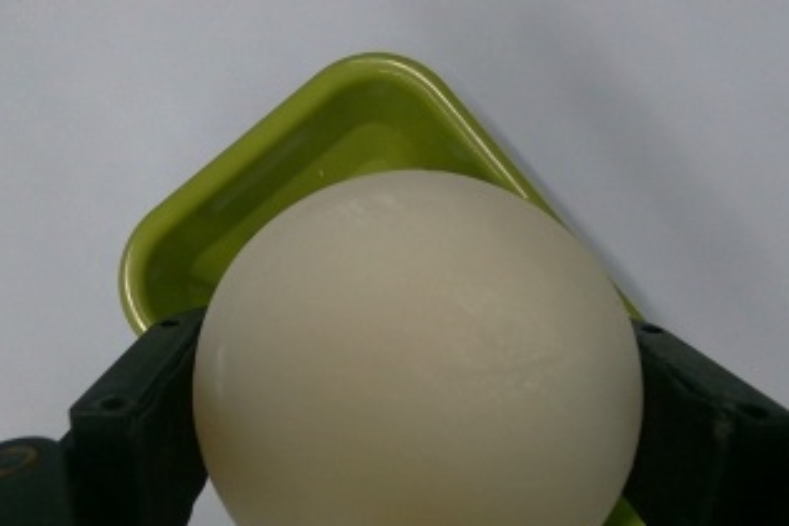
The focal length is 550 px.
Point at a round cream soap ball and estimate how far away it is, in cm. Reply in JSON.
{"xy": [419, 389], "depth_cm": 7.0}
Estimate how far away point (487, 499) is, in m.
0.070
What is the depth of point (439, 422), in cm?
7.0
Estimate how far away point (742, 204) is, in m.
0.149
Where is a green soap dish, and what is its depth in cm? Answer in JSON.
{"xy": [376, 118], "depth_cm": 13.6}
